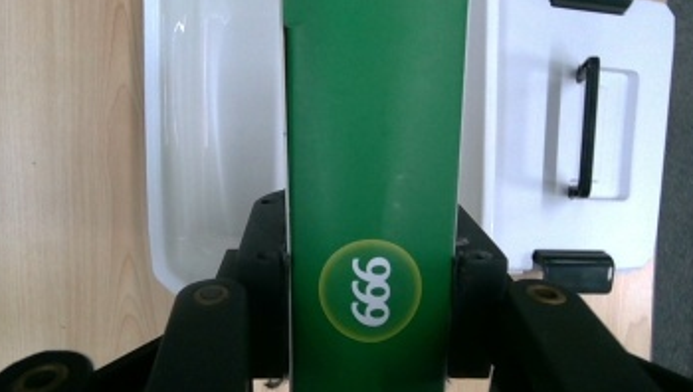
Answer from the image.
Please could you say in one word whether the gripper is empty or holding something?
Holding

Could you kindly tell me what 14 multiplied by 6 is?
14 multiplied by 6 is 84.

please estimate depth for point (383, 26)
The camera is separated from point (383, 26) by 0.066 m.

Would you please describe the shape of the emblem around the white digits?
The emblem is a circle.

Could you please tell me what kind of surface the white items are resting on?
A light wood-grain surface

